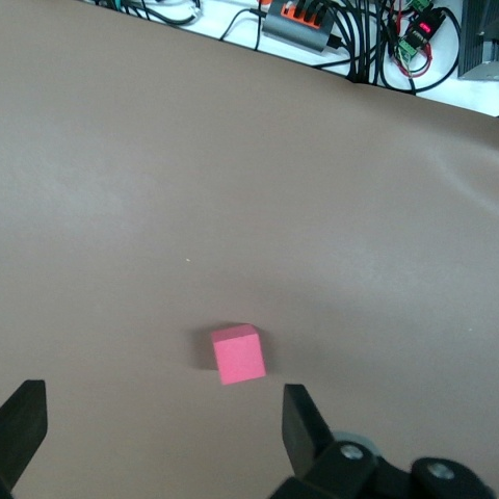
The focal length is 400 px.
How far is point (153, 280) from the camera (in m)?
0.589
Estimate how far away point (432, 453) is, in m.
0.603
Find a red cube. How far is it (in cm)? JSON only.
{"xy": [238, 353], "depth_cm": 53.3}
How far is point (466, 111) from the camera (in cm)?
58.0
